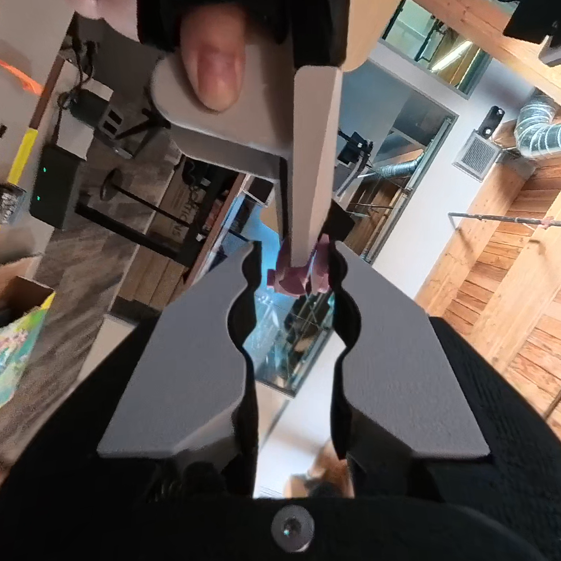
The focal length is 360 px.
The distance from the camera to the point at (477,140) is 12.4 ft.
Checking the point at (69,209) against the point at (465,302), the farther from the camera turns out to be the point at (465,302).
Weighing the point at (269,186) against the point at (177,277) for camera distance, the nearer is the point at (269,186).
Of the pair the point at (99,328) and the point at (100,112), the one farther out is the point at (99,328).
